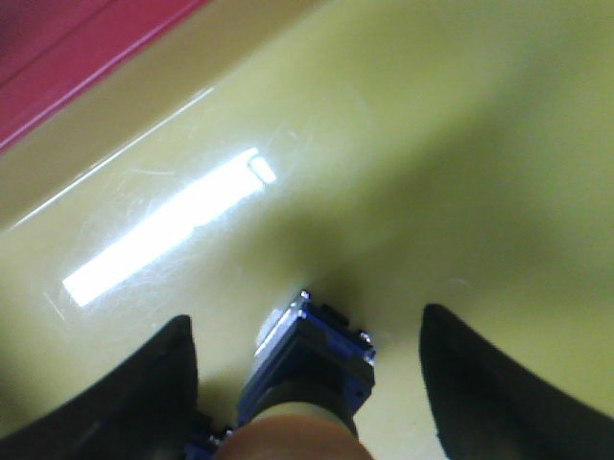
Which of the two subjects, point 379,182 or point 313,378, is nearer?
point 313,378

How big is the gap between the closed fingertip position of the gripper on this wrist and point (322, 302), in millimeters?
53

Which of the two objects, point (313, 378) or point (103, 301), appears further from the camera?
point (103, 301)

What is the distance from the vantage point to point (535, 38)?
5.90 inches

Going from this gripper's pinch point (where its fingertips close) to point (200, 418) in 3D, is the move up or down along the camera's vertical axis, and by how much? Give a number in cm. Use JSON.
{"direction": "down", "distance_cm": 4.3}

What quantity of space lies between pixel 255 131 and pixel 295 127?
0.045 ft

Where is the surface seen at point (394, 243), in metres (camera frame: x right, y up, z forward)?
(0.032, -0.009, 0.164)

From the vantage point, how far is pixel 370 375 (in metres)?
0.14

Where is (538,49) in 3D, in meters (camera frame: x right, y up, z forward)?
(0.074, 0.054, 0.150)

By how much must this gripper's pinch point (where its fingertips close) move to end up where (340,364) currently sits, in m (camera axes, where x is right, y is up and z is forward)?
(0.007, -0.010, 0.020)

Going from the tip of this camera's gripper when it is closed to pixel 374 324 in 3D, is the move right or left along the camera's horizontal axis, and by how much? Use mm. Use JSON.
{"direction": "right", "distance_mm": 22}

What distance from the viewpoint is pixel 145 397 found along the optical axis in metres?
0.08

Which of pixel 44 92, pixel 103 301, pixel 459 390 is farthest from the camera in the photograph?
pixel 103 301

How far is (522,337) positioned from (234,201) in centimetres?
11.2

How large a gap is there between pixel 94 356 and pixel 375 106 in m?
0.14

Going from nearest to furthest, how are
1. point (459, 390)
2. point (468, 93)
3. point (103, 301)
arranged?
point (459, 390) → point (468, 93) → point (103, 301)

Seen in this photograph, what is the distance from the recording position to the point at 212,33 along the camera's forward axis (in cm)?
13.8

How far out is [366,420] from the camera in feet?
0.58

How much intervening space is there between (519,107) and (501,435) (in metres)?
0.11

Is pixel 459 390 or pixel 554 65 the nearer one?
pixel 459 390

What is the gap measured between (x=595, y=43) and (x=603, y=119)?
2.4cm

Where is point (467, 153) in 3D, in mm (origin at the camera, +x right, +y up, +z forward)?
(54, 22, 157)

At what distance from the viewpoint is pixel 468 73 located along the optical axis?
15.3 centimetres

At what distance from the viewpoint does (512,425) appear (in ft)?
0.23

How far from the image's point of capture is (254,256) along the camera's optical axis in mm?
168

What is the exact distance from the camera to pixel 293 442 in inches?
3.64

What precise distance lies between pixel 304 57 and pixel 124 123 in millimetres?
63
